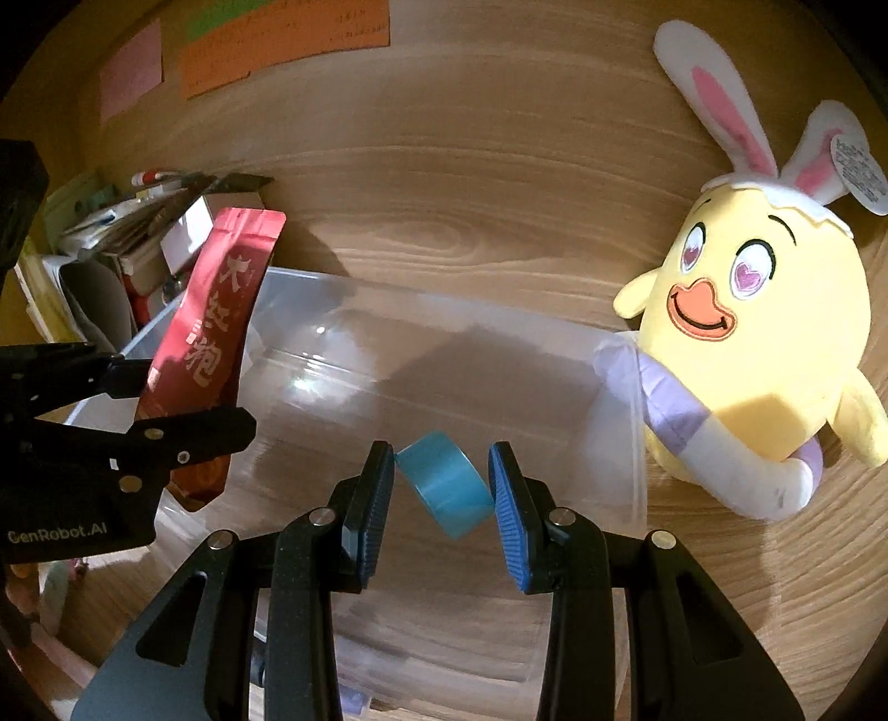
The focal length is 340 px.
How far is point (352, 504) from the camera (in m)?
0.08
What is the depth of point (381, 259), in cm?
27.2
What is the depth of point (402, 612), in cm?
12.8
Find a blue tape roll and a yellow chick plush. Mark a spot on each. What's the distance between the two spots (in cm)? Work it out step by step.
Blue tape roll: at (445, 479), depth ≈ 10.3 cm
Yellow chick plush: at (720, 286), depth ≈ 11.3 cm
Gap across the image ≈ 14.4 cm
Depth gap = 11.3 - 10.3 = 1.0 cm
Distance = √(gap across the image² + depth gap²) = √(14.4² + 1.0²) = 14.4 cm
